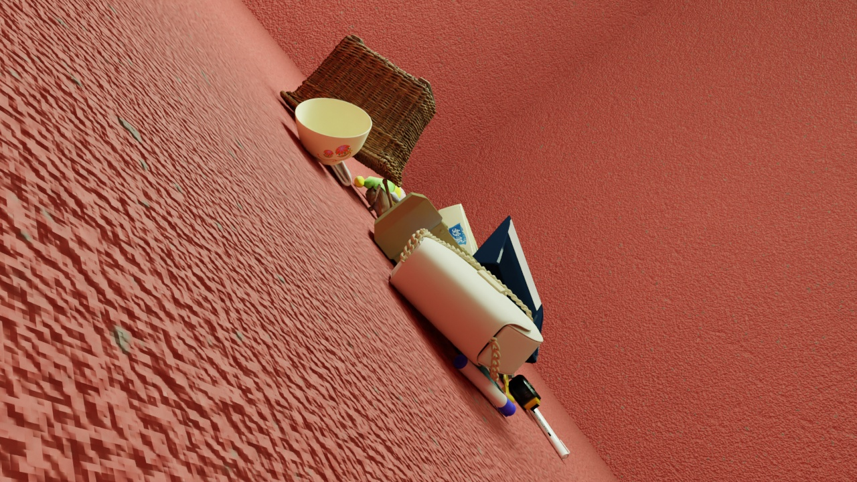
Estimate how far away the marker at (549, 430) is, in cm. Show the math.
Edges: (532, 409), (567, 458)
Actual size across the view ≈ 11.5 cm
Apparent size = √((567 - 532)² + (458 - 409)²) = 60 px
Focal length ≈ 610 px
Distance = focal length × actual size / apparent size = 610 × 11.5 / 60 = 116.9 cm
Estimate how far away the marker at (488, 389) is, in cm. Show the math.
Edges: (456, 356), (514, 413)
Actual size across the view ≈ 10.7 cm
Apparent size = √((514 - 456)² + (413 - 356)²) = 81 px
Distance = focal length × actual size / apparent size = 610 × 10.7 / 81 = 80.6 cm
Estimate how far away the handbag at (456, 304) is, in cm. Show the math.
Edges: (412, 250), (527, 360)
Actual size across the view ≈ 21.3 cm
Apparent size = √((527 - 412)² + (360 - 250)²) = 159 px
Distance = focal length × actual size / apparent size = 610 × 21.3 / 159 = 81.7 cm
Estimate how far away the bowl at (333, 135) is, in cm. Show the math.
Edges: (295, 123), (372, 123)
Actual size across the view ≈ 12.1 cm
Apparent size = 372 - 295 = 77 px
Distance = focal length × actual size / apparent size = 610 × 12.1 / 77 = 95.9 cm
